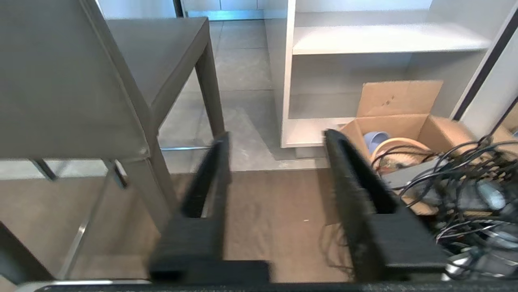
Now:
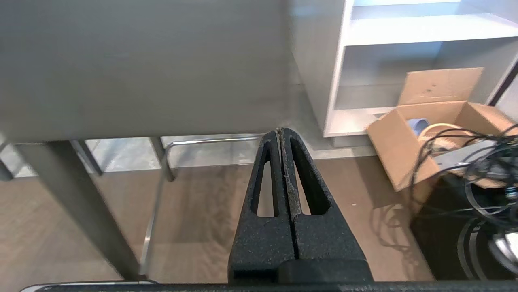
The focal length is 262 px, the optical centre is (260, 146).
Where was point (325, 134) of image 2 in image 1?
[283, 145]
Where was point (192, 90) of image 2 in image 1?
[18, 113]
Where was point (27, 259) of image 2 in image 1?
out of view
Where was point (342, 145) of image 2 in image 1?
[305, 155]
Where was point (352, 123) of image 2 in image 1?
[314, 133]
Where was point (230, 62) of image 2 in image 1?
[46, 84]
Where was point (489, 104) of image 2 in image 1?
[454, 118]
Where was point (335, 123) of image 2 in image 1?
[294, 133]
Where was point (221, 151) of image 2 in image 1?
[180, 158]
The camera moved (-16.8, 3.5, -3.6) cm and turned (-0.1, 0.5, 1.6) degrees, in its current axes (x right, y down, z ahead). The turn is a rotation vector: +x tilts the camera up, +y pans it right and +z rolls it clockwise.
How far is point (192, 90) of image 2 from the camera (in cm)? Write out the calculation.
Match in image 1: (18, 113)
Lens distortion: small
Without the rotation = (18, 113) rotated by (0.1, -0.5, -1.6) degrees = (13, 119)
Shift in x = 13 − 192 = -179 px
Pixels from centre = 13 − 260 = -247 px
Depth = (focal length × move right − pixels from centre × move ahead) / shift = (262 × (-16.8) − (-247) × (-3.6)) / (-179) = (-4401.6 − 889.2) / (-179) = -5290.8 / (-179) = 29.6 cm
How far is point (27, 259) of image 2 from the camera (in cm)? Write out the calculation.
Match in image 1: out of view, so can't triangulate
Depth ≈ 76.3 cm
